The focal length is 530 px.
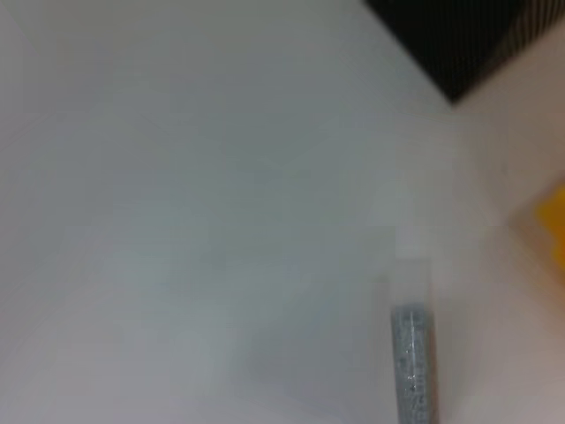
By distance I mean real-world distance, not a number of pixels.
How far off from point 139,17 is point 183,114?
47 millimetres

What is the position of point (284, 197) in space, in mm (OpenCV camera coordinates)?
(-1, -6, 217)

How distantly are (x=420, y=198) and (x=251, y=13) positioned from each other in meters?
0.105

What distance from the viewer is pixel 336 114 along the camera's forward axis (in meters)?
0.221

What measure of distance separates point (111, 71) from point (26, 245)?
0.261ft

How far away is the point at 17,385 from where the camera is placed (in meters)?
0.210

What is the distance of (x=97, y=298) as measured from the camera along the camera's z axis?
8.43 inches

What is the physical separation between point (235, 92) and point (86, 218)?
0.262 feet

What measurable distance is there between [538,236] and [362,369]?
0.283 feet

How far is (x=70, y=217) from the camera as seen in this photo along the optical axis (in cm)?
21.9

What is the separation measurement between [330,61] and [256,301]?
0.104 meters

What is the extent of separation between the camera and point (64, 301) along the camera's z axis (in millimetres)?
214

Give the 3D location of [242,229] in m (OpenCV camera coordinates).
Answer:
(-0.019, 0.006, 0.216)

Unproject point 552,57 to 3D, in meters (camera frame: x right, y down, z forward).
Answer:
(0.108, -0.064, 0.221)

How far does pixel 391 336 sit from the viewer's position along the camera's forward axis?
0.207 m

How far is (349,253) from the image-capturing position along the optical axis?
21.3cm

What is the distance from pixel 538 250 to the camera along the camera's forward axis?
21.0 centimetres

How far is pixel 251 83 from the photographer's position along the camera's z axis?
0.736ft
